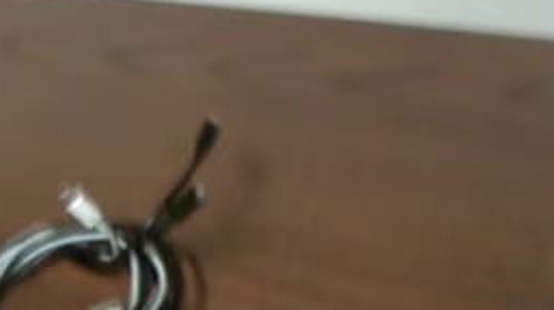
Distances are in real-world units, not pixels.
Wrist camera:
the spot at pixel 371,244 / the spot at pixel 76,145 distance: 231mm
camera-to-spot at pixel 272,54 distance: 596mm
estimated 3D distance, the spot at pixel 272,54 to the spot at pixel 511,41: 204mm
the spot at pixel 511,41 distance to camera: 588mm
camera depth of the spot at pixel 76,145: 515mm
distance from camera to the spot at pixel 52,287: 408mm
